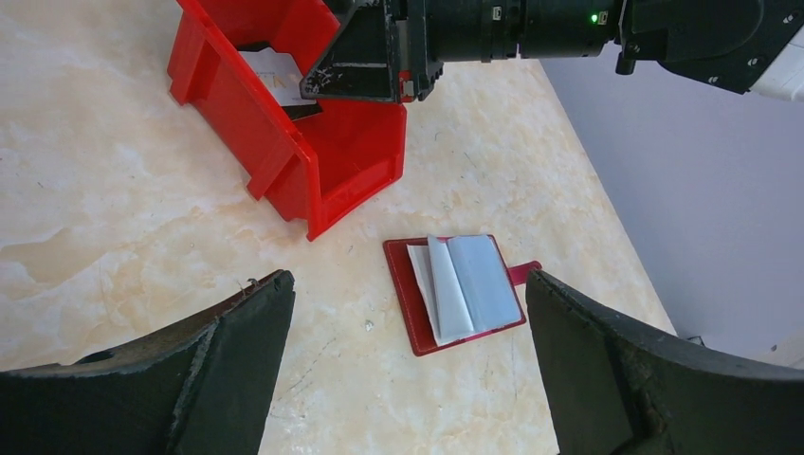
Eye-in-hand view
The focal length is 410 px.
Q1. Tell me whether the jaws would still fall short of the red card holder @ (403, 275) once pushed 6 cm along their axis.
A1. Yes.

